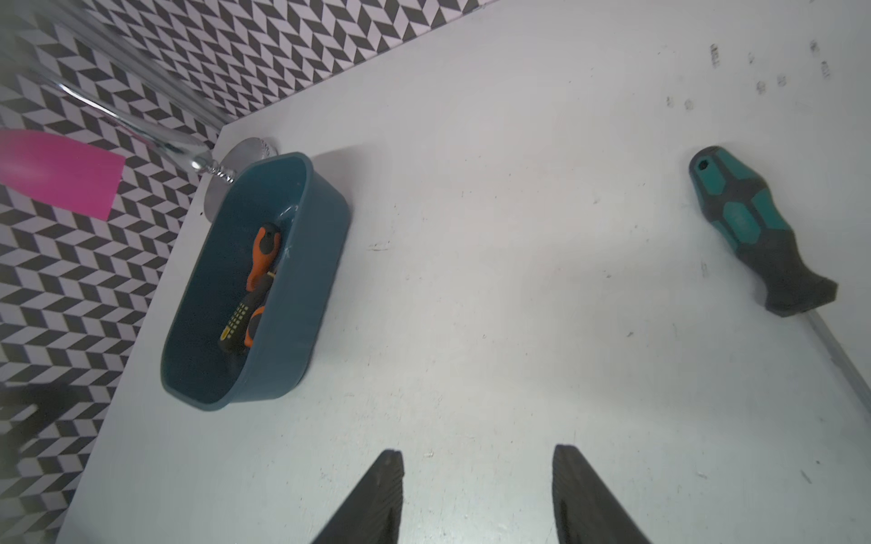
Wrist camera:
Prompt: What's the distance between the gripper's fingertips and the screwdriver at pixel column 733, row 191? Report lengths in inches. Reply in plain English.
Response: About 7.5 inches.

Prompt: What's the distance between the gripper's fingertips and the teal storage box at pixel column 279, row 191? Report lengths in inches. Reply in plain English.
Response: About 16.0 inches.

